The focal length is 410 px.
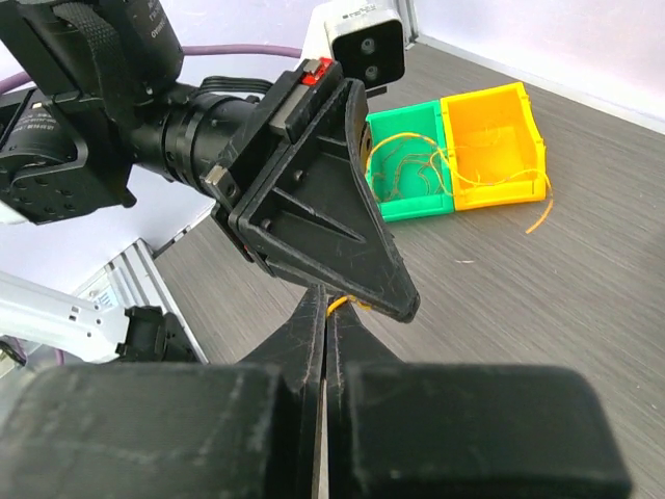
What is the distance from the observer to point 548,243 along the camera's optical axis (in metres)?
0.54

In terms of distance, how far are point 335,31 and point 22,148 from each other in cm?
18.9

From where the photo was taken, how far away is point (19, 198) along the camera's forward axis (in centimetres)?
24.7

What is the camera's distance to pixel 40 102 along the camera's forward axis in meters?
0.25

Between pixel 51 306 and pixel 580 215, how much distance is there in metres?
0.66

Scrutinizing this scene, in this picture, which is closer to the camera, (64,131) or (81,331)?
(64,131)

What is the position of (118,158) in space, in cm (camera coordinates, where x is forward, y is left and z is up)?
(24.6, 13.1, 5.5)

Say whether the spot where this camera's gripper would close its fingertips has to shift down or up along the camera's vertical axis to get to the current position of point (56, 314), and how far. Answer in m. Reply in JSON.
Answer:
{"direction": "down", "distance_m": 0.053}

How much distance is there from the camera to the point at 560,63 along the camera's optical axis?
0.67 m

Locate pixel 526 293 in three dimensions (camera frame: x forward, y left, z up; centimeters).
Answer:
(51.6, -24.5, -5.7)

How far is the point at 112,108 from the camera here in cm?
20.7

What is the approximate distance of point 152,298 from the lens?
0.72 m

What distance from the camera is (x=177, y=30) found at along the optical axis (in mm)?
638

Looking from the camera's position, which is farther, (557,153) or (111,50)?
(557,153)

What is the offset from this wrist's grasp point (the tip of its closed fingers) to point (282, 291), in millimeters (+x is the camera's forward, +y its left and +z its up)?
(490, 79, -49)

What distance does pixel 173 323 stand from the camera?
0.64 metres

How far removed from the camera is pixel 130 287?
752mm

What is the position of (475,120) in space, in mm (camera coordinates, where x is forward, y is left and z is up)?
(648, -226, 206)

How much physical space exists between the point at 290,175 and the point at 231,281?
0.52 metres

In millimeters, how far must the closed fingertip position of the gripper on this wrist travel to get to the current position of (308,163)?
79

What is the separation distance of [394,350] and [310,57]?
1.332 feet

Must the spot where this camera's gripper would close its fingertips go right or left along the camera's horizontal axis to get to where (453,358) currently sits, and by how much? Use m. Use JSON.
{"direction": "right", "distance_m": 0.152}

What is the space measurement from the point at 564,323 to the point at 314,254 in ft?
1.39

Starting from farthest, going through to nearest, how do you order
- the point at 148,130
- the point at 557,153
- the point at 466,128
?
1. the point at 466,128
2. the point at 557,153
3. the point at 148,130

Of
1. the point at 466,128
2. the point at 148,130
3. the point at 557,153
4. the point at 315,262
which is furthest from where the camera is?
the point at 466,128

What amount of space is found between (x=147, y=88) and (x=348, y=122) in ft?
0.34

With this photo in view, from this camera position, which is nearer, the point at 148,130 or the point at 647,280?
the point at 148,130
